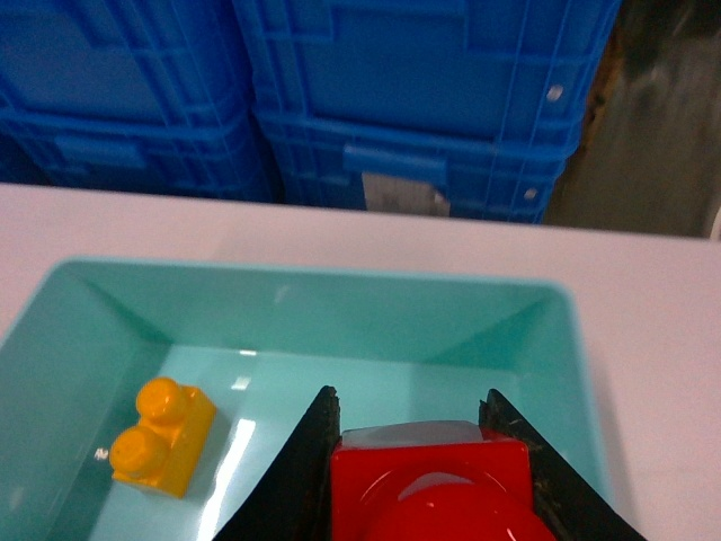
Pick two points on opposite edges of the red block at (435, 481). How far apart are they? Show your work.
Physical size ≈ 3.2 cm
Endpoints: (331, 481), (532, 481)
Apparent size = 532 − 331 = 201 px
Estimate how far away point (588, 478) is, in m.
0.200
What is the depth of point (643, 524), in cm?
27.0
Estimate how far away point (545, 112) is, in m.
0.370
